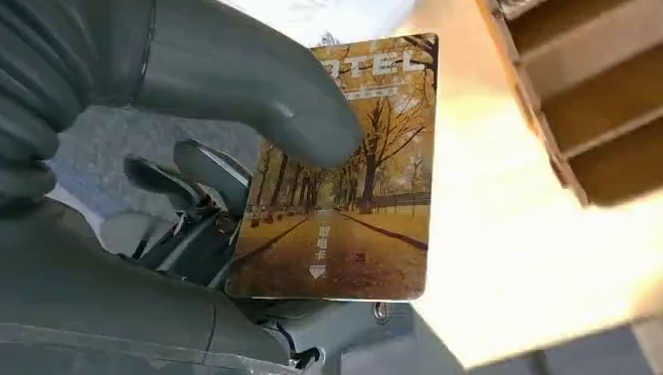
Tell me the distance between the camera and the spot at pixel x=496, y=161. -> About 35.8 centimeters.
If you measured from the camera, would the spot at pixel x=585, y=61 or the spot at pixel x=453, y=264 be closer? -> The spot at pixel x=585, y=61.
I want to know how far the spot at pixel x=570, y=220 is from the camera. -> About 39.5 centimeters.
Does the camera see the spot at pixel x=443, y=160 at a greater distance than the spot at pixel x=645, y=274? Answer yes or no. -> No.
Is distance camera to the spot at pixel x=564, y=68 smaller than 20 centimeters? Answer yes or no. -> No.
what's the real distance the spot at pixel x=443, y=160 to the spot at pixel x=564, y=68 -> About 11.5 centimeters.
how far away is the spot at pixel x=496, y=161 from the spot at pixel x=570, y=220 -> About 10.9 centimeters.
